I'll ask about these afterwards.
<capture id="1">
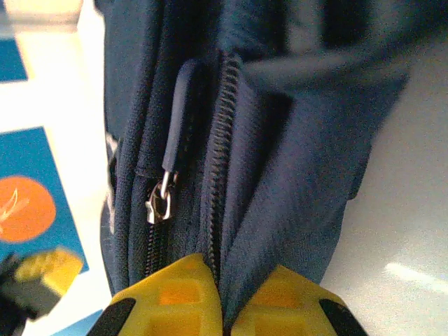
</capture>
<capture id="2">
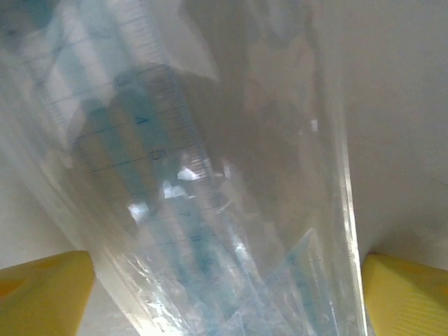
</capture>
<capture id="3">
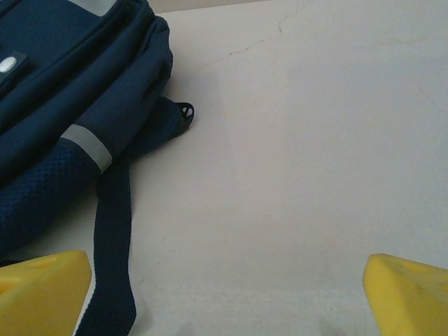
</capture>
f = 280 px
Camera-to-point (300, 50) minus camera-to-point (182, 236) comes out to 0.110 metres.
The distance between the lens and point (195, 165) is 0.204 metres.
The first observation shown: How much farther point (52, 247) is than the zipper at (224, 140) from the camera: 0.633 metres.
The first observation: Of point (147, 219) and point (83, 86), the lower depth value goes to point (147, 219).
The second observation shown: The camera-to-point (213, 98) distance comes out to 0.068 metres.
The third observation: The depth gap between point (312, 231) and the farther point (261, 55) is 0.123 metres.
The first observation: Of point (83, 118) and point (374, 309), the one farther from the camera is point (83, 118).
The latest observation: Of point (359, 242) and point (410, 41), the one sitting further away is point (410, 41).
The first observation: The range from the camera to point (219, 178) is 0.077 metres.
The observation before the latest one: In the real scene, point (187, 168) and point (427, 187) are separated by 0.066 metres, point to point.
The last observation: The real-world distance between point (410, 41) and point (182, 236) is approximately 0.280 metres.
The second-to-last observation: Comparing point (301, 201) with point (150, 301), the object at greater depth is point (150, 301).
